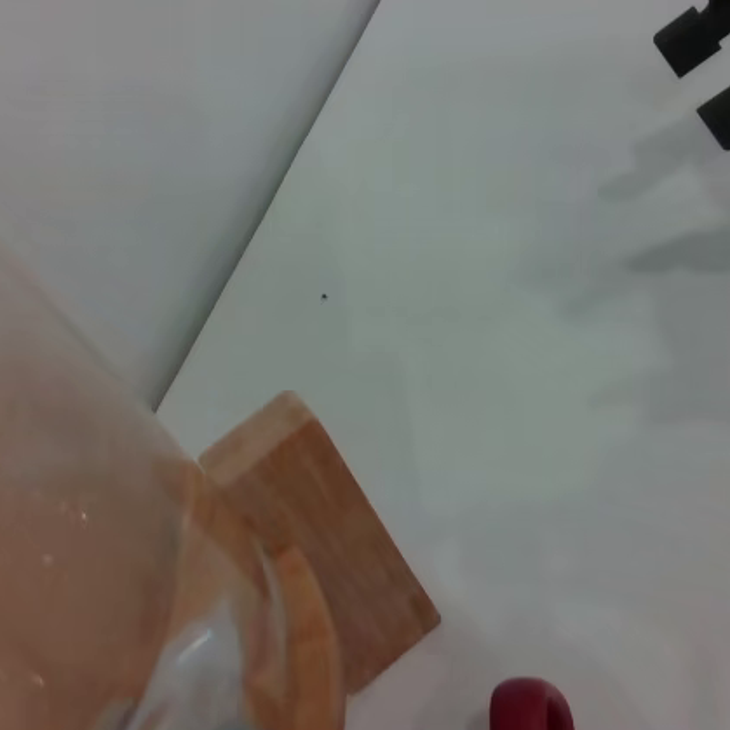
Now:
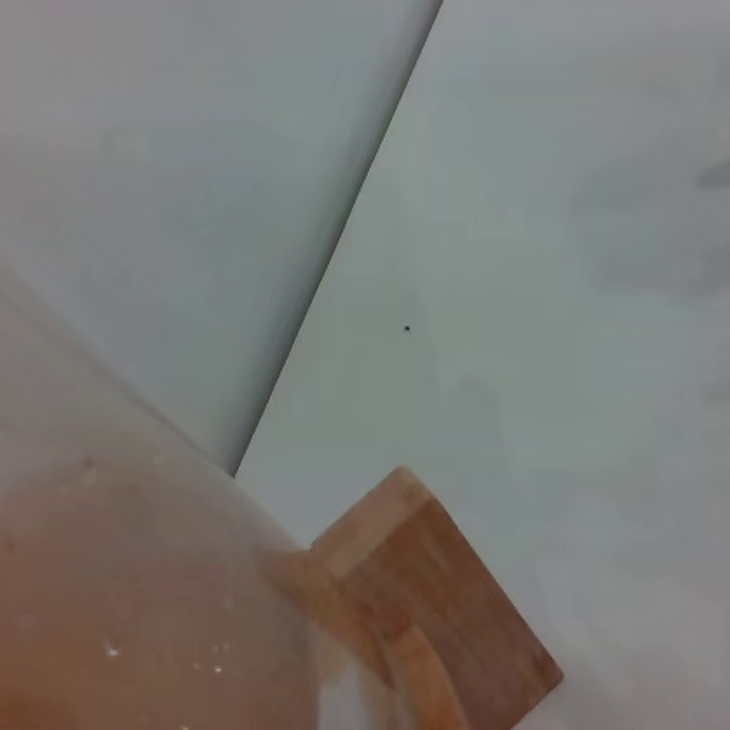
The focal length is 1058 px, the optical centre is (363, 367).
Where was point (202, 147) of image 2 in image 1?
[135, 110]
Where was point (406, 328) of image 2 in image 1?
[323, 296]
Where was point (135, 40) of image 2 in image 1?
[74, 0]
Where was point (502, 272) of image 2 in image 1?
[416, 252]
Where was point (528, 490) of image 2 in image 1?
[423, 452]
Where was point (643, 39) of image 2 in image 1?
[563, 45]
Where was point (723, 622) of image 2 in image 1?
[590, 576]
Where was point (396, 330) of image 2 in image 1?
[312, 300]
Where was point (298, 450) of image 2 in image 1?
[210, 408]
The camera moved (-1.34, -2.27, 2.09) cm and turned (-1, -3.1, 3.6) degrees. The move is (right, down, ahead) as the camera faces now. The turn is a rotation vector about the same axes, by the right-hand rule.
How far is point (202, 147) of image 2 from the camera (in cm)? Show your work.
Same point in image 1: (135, 110)
Lens distortion: small
Corrected for the turn = (135, 110) rotated by (1, 3.1, -3.6) degrees = (177, 106)
Disparity in y = 106 - 147 = -41 px
Pixels from centre = 106 - 367 = -261 px
Depth = (focal length × move down - pixels from centre × move ahead) / disparity = (1058 × (-2.27) - (-261) × 2.09) / (-41) = (-2401.66 - (-545.49)) / (-41) = -1856.17 / (-41) = 45.3 cm
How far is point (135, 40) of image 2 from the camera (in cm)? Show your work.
Same point in image 1: (74, 0)
Lens distortion: small
Corrected for the turn = (74, 0) rotated by (1, 3.1, -3.6) degrees = (110, 1)
Disparity in y = 1 - 40 = -39 px
Pixels from centre = 1 - 367 = -366 px
Depth = (focal length × move down - pixels from centre × move ahead) / disparity = (1058 × (-2.27) - (-366) × 2.09) / (-39) = (-2401.66 - (-764.94)) / (-39) = -1636.72 / (-39) = 42.0 cm
